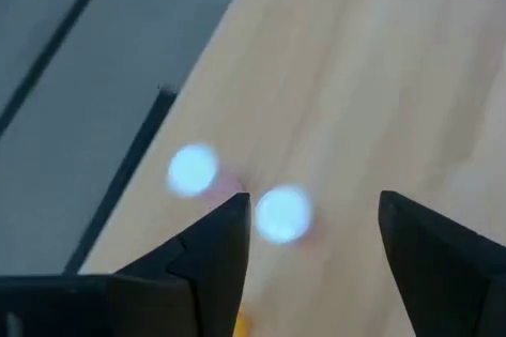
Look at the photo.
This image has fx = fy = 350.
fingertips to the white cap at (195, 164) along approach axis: 7.4cm
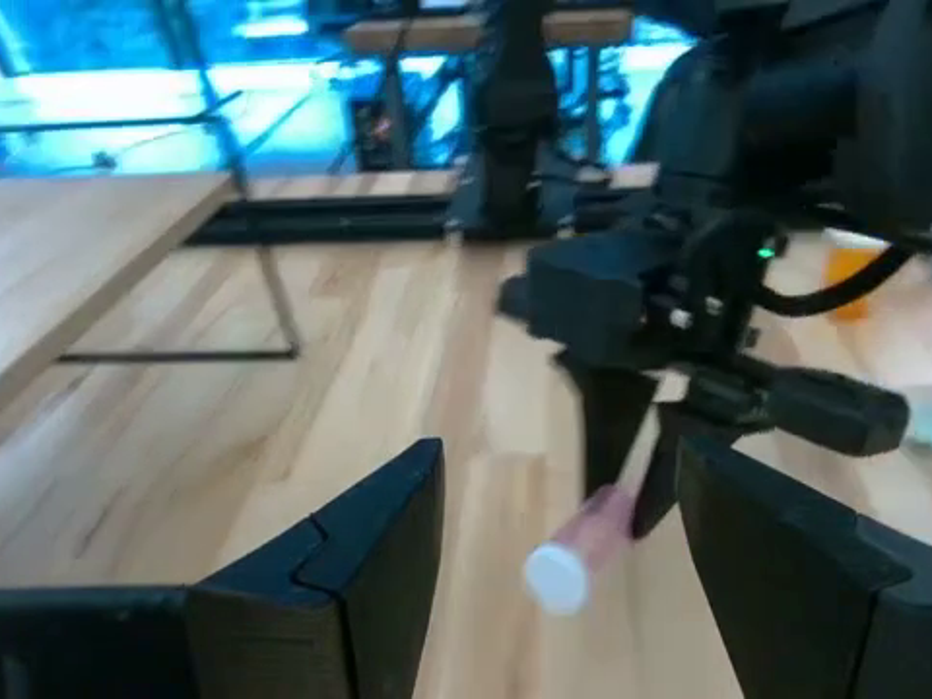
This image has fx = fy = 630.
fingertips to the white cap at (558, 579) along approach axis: 12.9cm
